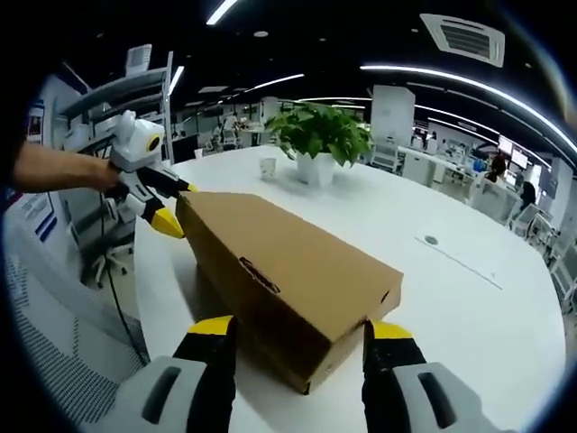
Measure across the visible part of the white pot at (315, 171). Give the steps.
Physical size ≈ 13.1 cm
Opposite edges: (299, 169), (334, 170)
Size in the image = √((334 - 299)² + (170 - 169)²) = 35 px
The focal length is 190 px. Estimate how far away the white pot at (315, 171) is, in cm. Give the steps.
Distance from the camera = focal length × physical size / size in the image = 190 × 13.1 / 35 = 71.1 cm
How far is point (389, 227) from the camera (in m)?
0.453
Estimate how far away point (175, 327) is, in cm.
20.5
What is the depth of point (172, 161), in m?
1.549
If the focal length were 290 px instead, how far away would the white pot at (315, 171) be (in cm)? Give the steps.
Distance from the camera = focal length × physical size / size in the image = 290 × 13.1 / 35 = 108.5 cm
